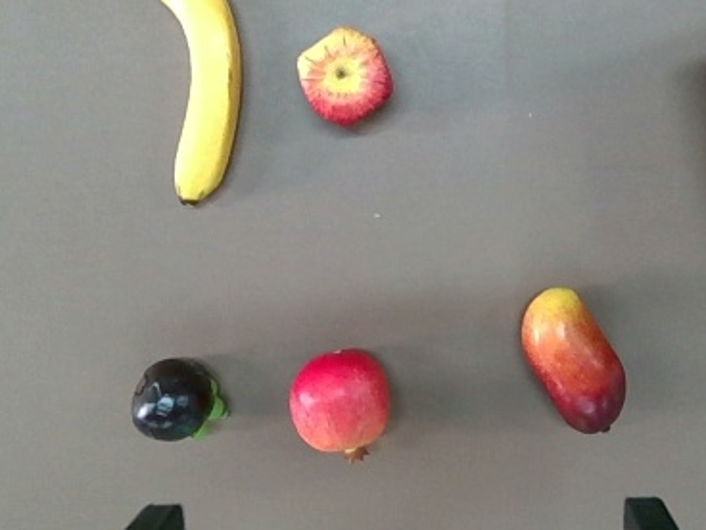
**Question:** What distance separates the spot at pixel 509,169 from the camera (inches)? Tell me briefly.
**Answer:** The camera sees the spot at pixel 509,169 at a depth of 22.8 in.

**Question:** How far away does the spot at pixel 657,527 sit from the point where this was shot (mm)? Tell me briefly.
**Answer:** The camera is separated from the spot at pixel 657,527 by 129 mm.

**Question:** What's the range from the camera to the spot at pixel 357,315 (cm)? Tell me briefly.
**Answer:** In this image, the depth of the spot at pixel 357,315 is roughly 61.4 cm.

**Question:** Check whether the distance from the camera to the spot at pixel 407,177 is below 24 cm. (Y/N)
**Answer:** N

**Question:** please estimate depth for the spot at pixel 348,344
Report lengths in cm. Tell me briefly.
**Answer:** The estimated depth of the spot at pixel 348,344 from the camera is 62.0 cm.

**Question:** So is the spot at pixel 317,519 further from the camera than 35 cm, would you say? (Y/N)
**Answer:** Y

